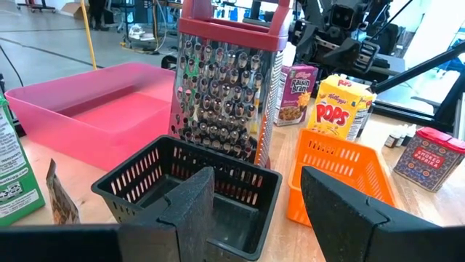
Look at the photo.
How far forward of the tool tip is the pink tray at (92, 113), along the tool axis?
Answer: 30.7 centimetres
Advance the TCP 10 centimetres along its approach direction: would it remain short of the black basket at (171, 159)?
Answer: Yes
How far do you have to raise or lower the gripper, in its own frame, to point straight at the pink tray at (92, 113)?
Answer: Down by 5.4 centimetres
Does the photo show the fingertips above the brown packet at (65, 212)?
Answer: Yes
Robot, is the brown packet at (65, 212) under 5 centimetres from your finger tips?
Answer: No
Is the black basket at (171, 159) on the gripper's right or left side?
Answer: Left
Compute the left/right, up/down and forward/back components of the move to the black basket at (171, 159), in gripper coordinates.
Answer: Left by 9.0 centimetres / down by 7.6 centimetres / forward by 17.2 centimetres
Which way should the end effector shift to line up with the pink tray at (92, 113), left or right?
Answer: Left
